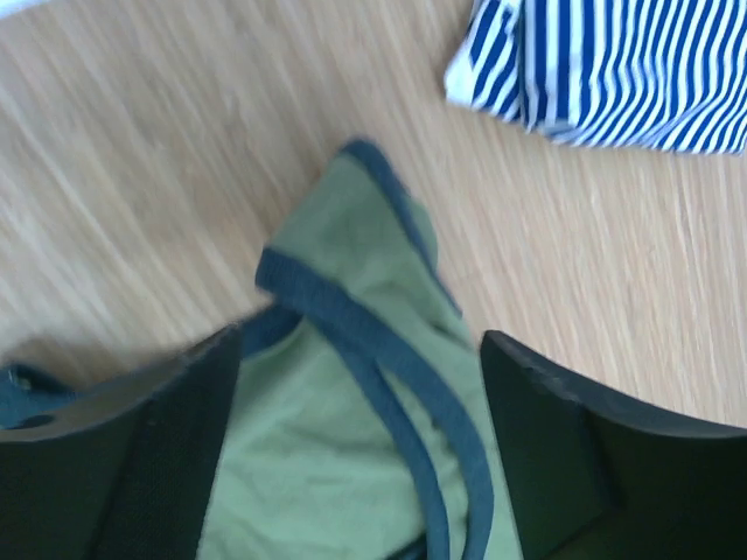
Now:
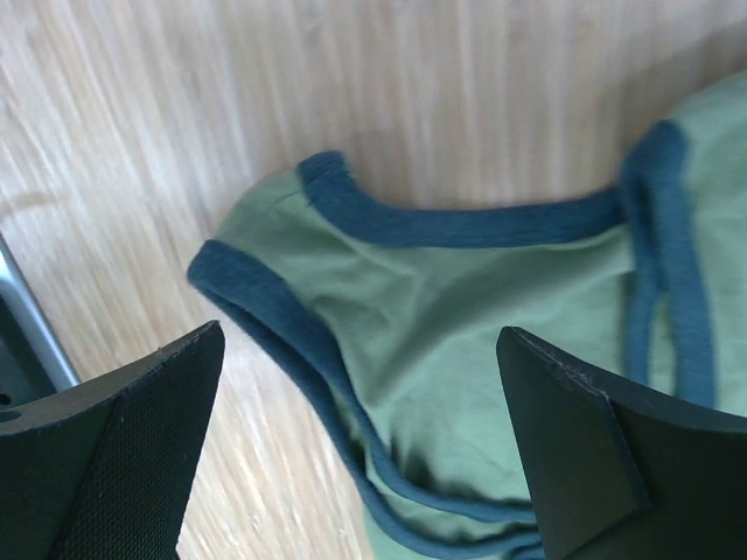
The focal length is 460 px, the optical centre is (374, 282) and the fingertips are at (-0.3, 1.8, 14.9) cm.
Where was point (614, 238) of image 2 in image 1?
[301, 335]
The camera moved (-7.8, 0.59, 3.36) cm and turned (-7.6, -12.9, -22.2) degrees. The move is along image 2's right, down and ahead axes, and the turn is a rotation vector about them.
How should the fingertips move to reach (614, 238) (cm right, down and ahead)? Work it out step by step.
In image 1: (301, 335)
Lens distortion: small
Without the rotation = (301, 335) rotated by (7.6, 12.9, 22.2) degrees = (400, 263)
Disparity in x = 400 - 614 = -214 px
Pixels from centre = 400 - 374 = 26 px
Depth = (focal length * move right - pixels from centre * move ahead) / disparity = (460 * (-7.8) - 26 * 3.36) / (-214) = (-3588 - 87.36) / (-214) = -3675.36 / (-214) = 17.2 cm
Right of the camera = (x - centre x) * depth / focal length = (614 - 374) * 17.2 / 460 = 9.0 cm
Down from the camera = (y - centre y) * depth / focal length = (238 - 282) * 17.2 / 460 = -1.6 cm
Offset = (right, down, depth) - fingertips = (9.0, -1.6, 17.2) - (-0.3, 1.8, 14.9) = (9.3, -3.4, 2.3) cm
Would the fingertips close on that exact spot? no
